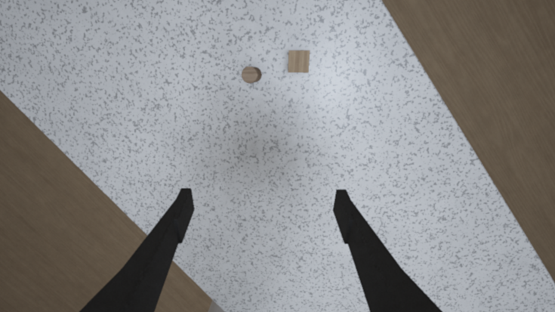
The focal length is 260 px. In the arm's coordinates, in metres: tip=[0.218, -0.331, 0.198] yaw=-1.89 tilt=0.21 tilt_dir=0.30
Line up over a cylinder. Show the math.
Cylinder: at (251, 74)
Spot straight below the gripper: (284, 125)
Gap right in the image: about -0.041 m
Gap up in the image: about 0.070 m
Image right, in the arm's axes = (cos(yaw), sin(yaw)) = (cos(-1.89), sin(-1.89)) = (-0.314, -0.949)
Image up, in the arm's axes = (-sin(yaw), cos(yaw)) = (0.949, -0.314)
Move = gap right * image right + gap up * image up = -0.041 * (-0.314, -0.949) + 0.070 * (0.949, -0.314) = (0.079, 0.017) m
New position = tip + move = (0.218, -0.331) + (0.079, 0.017) = (0.297, -0.314) m
Length of the move = sqrt(0.079^2 + 0.017^2) = 0.081 m
Already lined up (within 0.02 m)? 0.081 >= 0.02, so no
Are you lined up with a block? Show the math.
Block: at (298, 61)
Spot straight below the gripper: (284, 125)
Gap right in the image: about 0.016 m
Gap up in the image: about 0.085 m
Image right, in the arm's axes = (cos(yaw), sin(yaw)) = (cos(-1.89), sin(-1.89)) = (-0.314, -0.949)
Image up, in the arm's axes = (-sin(yaw), cos(yaw)) = (0.949, -0.314)
Move = gap right * image right + gap up * image up = 0.016 * (-0.314, -0.949) + 0.085 * (0.949, -0.314) = (0.076, -0.042) m
New position = tip + move = (0.218, -0.331) + (0.076, -0.042) = (0.294, -0.373) m
Length of the move = sqrt(0.076^2 + (-0.042)^2) = 0.087 m
Lined up (within 0.02 m)? 0.087 >= 0.02, so no
